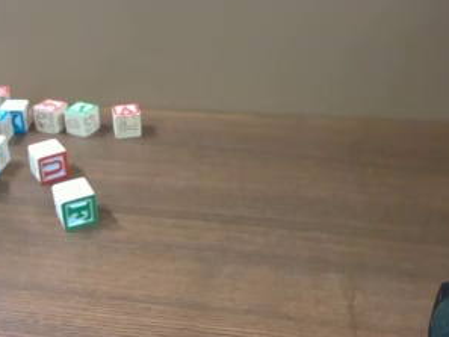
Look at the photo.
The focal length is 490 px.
Q: If this photo were printed and then turned round through a half circle, which side would the football cube at (46,151) be on, right or left?
A: right
Q: Sliding the camera sideways to get the football cube at (46,151) out of the shot quickest, which way should it move, left or right?
A: right
Q: Suppose a haze effect is added that grows stronger toward the top of the picture; which of the cat cube at (76,209) or the football cube at (46,151) looks hazier?
A: the football cube
